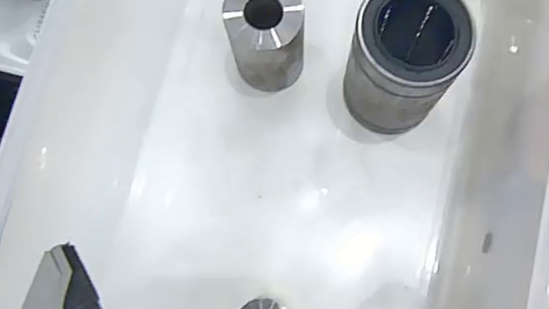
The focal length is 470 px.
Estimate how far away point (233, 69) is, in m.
0.264
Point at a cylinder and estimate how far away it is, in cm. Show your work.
Position in the image: (415, 30)
Edges: (351, 44), (463, 68)
Size in the image = √((463 - 351)² + (68 - 44)²) = 115 px
Physical size ≈ 4.8 cm
Distance from the camera = focal length × physical size / size in the image = 470 × 4.8 / 115 = 19.6 cm
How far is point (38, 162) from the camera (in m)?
0.166
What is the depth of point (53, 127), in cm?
17.2
